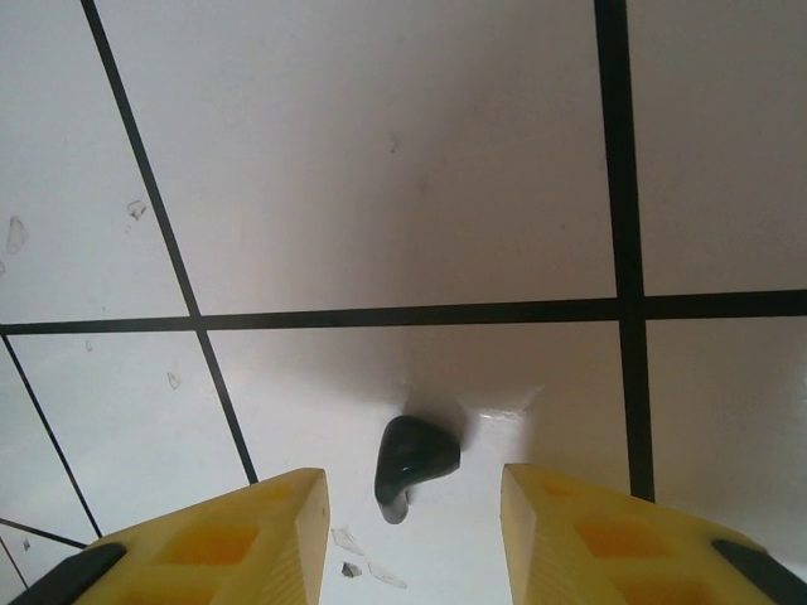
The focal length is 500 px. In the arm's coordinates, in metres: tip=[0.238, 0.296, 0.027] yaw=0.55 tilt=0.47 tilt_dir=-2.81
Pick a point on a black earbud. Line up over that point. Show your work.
Black earbud: pixel (418, 459)
Going straight down, the gripper lands at: (428, 471)
Gap right in the image ≈ -0.002 m
Gap up in the image ≈ 0.002 m
Image right, in the arm's axes = (cos(yaw), sin(yaw)) = (cos(0.55), sin(0.55)) = (0.853, 0.523)
Image up, in the arm's axes = (-sin(yaw), cos(yaw)) = (-0.523, 0.853)
Move = gap right × image right + gap up × image up = -0.002 × (0.853, 0.523) + 0.002 × (-0.523, 0.853) = (-0.003, 0.001) m
Goal = tip + move = (0.238, 0.296) + (-0.003, 0.001) = (0.235, 0.297) m
Distance to move = √((-0.003)² + 0.001²) = 0.003 m
Lined up before moving (within 0.02 m)? 0.003 < 0.02, so yes
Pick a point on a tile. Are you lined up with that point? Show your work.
Tile: pixel (378, 164)
Going straight down, the gripper lands at: (428, 471)
Gap right in the image ≈ -0.012 m
Gap up in the image ≈ 0.058 m
Image right, in the arm's axes = (cos(yaw), sin(yaw)) = (cos(0.55), sin(0.55)) = (0.853, 0.523)
Image up, in the arm's axes = (-sin(yaw), cos(yaw)) = (-0.523, 0.853)
Move = gap right × image right + gap up × image up = -0.012 × (0.853, 0.523) + 0.058 × (-0.523, 0.853) = (-0.041, 0.043) m
Goal = tip + move = (0.238, 0.296) + (-0.041, 0.043) = (0.197, 0.339) m
Distance to move = √((-0.041)² + 0.043²) = 0.059 m
Lined up (within 0.02 m)? 0.059 ≥ 0.02, so no
